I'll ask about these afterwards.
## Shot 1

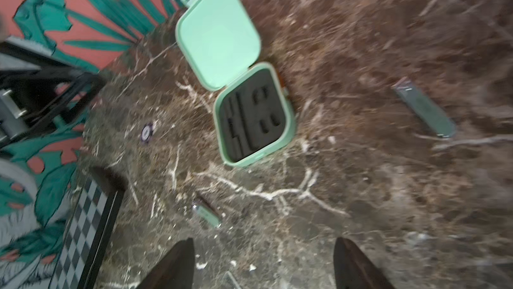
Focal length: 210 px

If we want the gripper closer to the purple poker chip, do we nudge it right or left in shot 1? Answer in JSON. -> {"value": "left"}
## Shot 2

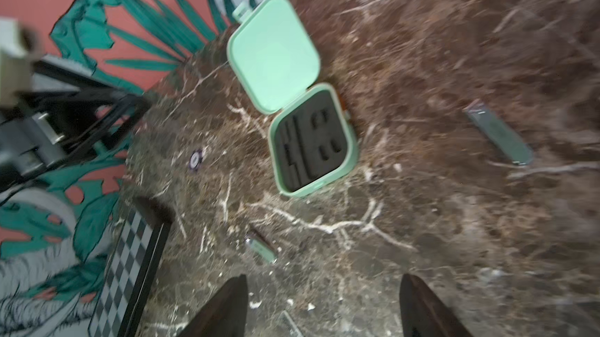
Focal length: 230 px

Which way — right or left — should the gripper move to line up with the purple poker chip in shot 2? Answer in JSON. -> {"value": "left"}
